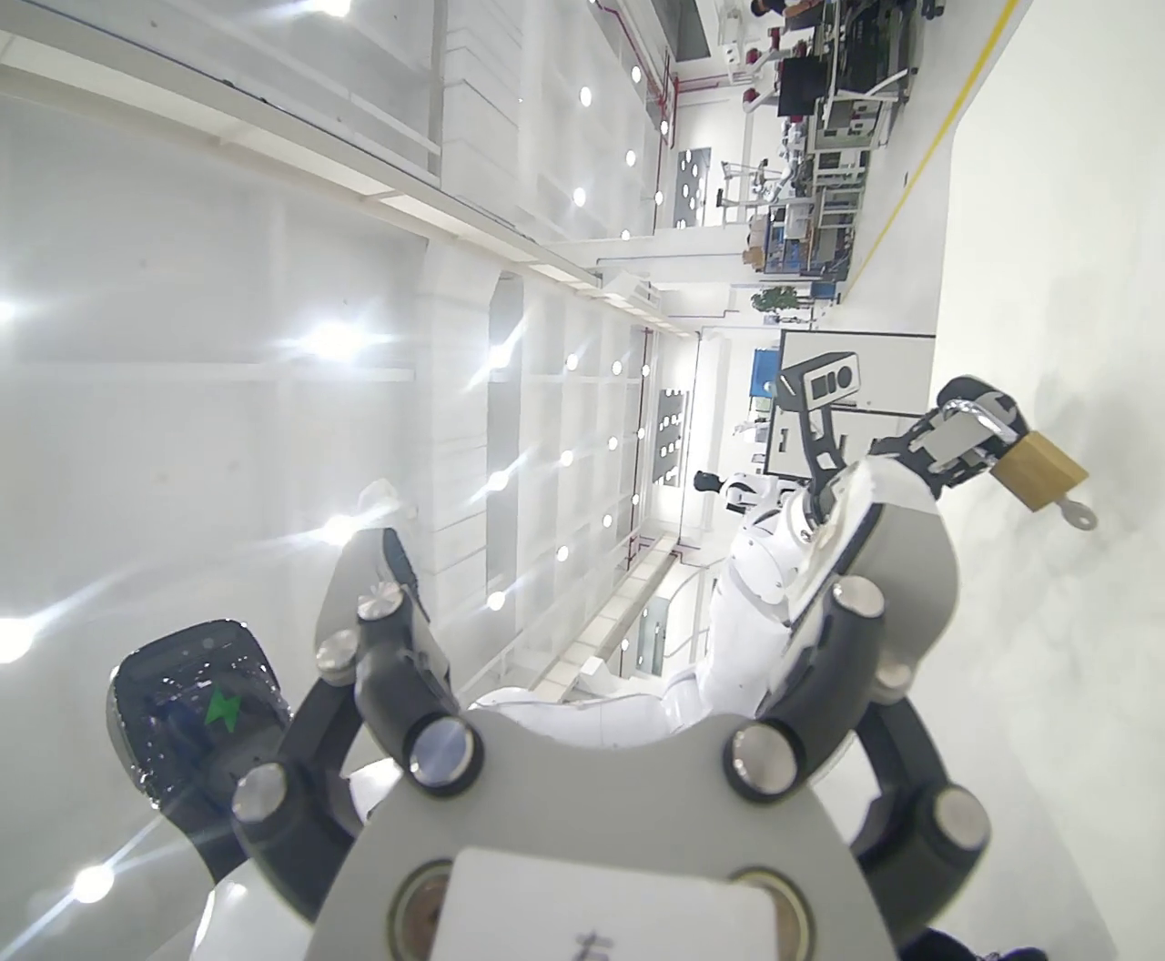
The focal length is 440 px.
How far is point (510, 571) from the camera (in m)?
4.954
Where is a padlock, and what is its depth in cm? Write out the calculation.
Pixel: (1038, 471)
Edges: (1012, 447), (1065, 497)
Size in pixels = √((1065 − 1012)² + (497 − 447)²) = 73 px
Real size ≈ 3.7 cm
Distance = focal length × real size ÷ size in pixels = 440 × 3.7 ÷ 73 = 22.3 cm
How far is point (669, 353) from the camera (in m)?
6.389
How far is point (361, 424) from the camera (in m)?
3.569
